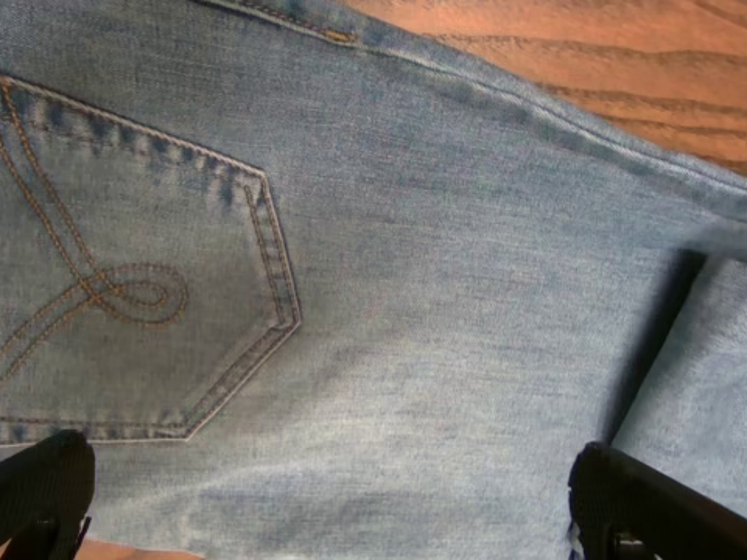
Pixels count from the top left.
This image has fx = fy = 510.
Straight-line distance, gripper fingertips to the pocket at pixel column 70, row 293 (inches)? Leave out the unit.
5.5

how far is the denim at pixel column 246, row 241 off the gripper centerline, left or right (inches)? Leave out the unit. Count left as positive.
+1.3

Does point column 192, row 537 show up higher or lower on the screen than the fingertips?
lower

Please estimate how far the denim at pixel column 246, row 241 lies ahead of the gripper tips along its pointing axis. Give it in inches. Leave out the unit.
4.3

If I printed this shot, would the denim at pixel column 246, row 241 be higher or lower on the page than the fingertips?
higher

